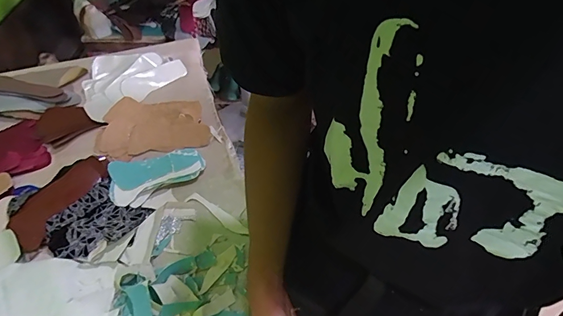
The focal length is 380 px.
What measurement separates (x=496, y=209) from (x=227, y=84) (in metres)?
1.435

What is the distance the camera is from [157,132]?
0.809 meters

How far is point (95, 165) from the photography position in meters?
0.724

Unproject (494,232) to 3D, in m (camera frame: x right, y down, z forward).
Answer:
(0.158, 0.055, 0.284)

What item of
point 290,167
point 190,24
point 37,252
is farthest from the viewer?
point 190,24

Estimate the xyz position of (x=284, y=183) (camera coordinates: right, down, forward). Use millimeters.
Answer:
(3, 33, 487)

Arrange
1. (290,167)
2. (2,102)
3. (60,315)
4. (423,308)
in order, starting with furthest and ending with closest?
(2,102) → (60,315) → (290,167) → (423,308)

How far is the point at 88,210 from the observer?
2.226 ft

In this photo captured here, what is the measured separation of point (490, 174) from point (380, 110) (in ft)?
0.266

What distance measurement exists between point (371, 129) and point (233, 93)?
137.2 cm

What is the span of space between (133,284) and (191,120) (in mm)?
363

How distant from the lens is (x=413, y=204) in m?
0.279

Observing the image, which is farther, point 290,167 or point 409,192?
point 290,167

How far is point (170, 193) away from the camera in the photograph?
0.725 m

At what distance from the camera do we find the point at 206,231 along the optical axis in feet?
2.231

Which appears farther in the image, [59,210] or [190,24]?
[190,24]

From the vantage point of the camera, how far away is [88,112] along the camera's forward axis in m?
0.850

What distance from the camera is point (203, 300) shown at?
0.594m

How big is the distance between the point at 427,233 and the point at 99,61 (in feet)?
2.864

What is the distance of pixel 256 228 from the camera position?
1.553ft

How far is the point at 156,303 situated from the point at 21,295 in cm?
21.5

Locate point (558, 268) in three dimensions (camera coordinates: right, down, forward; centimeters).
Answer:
(19.9, 8.0, 27.6)

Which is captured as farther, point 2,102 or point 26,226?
point 2,102
